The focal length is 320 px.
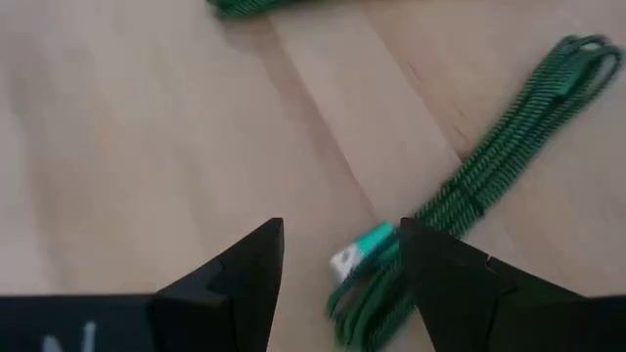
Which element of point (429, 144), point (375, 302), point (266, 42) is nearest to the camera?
point (375, 302)

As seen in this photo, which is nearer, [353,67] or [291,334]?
[291,334]

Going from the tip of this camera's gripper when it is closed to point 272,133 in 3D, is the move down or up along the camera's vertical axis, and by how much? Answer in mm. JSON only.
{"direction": "up", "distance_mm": 41}

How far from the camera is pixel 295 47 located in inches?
6.64

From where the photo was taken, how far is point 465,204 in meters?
0.133

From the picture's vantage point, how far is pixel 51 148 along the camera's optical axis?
160 millimetres

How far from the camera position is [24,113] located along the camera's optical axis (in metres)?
0.168

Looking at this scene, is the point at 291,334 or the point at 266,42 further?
the point at 266,42

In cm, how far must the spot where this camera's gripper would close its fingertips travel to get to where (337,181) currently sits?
3.9

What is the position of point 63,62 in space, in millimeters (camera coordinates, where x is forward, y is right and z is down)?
(177, -143, -66)

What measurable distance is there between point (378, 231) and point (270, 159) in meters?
0.059

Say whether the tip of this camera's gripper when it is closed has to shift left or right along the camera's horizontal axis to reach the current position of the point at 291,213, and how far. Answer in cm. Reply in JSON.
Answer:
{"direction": "left", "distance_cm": 2.1}

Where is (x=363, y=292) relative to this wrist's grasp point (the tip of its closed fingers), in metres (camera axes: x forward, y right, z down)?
(0.019, 0.009, 0.027)

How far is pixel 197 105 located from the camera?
0.532 feet

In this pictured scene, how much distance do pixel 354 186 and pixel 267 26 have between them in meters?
0.103

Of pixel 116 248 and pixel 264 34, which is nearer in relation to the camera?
pixel 116 248

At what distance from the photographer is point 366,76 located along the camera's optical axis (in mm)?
160

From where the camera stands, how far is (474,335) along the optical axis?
6.6 cm

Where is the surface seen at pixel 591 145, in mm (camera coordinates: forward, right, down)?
(141, 125, -15)

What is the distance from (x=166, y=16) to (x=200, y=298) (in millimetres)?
184

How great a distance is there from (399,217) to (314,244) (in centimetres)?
3.9

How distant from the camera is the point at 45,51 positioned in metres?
0.180

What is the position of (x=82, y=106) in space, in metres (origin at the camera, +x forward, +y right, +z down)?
(0.167, -0.124, -0.039)

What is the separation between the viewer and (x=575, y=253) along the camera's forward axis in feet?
0.421

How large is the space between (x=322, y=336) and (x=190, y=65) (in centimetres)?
15.0

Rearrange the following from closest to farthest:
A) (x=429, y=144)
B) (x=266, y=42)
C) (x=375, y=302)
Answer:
(x=375, y=302) < (x=429, y=144) < (x=266, y=42)

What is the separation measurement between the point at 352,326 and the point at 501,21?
169mm
